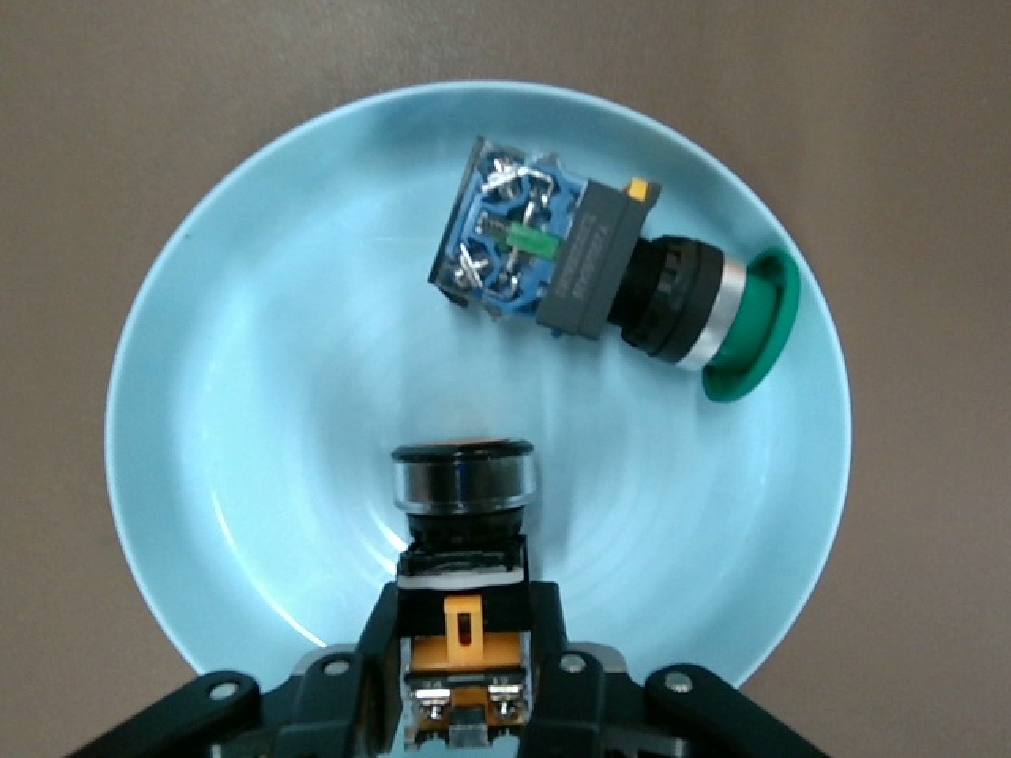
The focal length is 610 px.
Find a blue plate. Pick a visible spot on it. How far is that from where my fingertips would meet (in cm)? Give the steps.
Where the fingertips would meet: at (472, 617), depth ≈ 16.4 cm
Blue plate: at (237, 395), depth ≈ 16.2 cm
Forward = object depth - fingertip depth = 16.2 - 16.4 = -0.2 cm
Right of the fingertips ≈ -6.2 cm
Down from the fingertips ≈ -6.0 cm
Distance = √(forward² + right² + down²) = √((-0.2)² + (-6.2)² + (-6.0)²) = 8.6 cm
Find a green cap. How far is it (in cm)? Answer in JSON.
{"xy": [754, 327], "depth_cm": 14.0}
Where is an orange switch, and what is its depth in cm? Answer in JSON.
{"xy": [462, 480], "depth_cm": 14.1}
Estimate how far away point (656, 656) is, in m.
0.185
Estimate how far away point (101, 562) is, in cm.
17.6
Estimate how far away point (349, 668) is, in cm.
11.7
